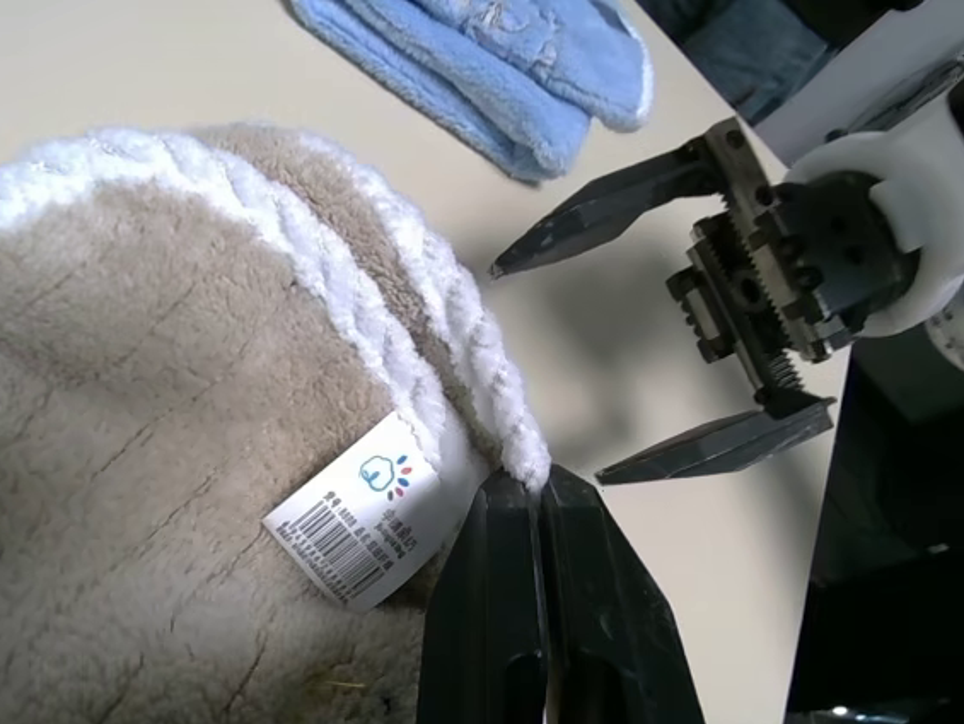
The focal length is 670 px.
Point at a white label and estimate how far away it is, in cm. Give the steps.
Position in the image: (360, 531)
Edges: (308, 572), (431, 469)
Size in pixels = √((431 − 308)² + (572 − 469)²) = 160 px
Actual size ≈ 3.0 cm
Distance from the camera = focal length × actual size ÷ size in pixels = 670 × 3.0 ÷ 160 = 12.6 cm
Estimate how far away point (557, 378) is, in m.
0.289
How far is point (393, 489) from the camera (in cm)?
12.6
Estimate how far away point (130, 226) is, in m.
0.119
